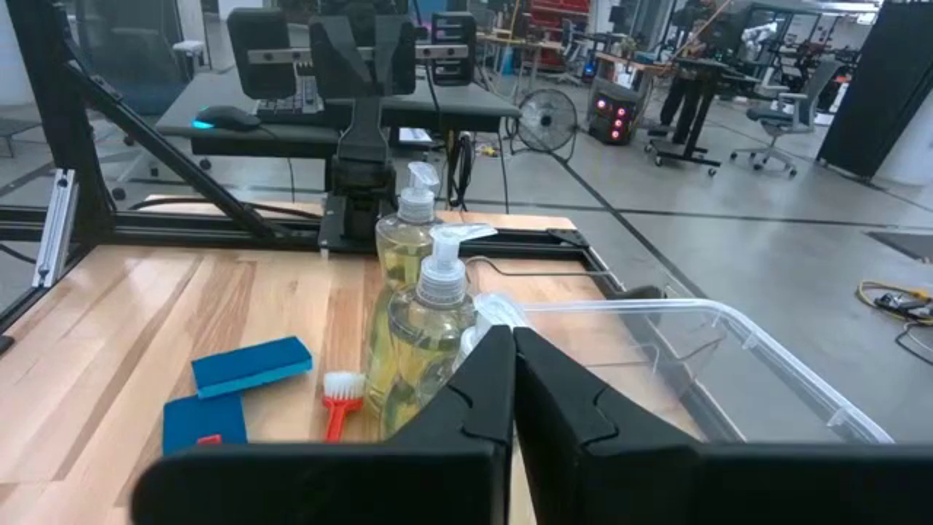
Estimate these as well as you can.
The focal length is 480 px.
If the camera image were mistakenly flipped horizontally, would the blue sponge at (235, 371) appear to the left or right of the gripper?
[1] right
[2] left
1
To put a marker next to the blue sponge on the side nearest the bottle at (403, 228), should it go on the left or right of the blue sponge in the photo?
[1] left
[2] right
2
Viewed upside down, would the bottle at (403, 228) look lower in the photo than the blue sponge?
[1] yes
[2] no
1
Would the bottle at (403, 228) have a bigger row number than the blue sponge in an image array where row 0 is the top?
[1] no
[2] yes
1
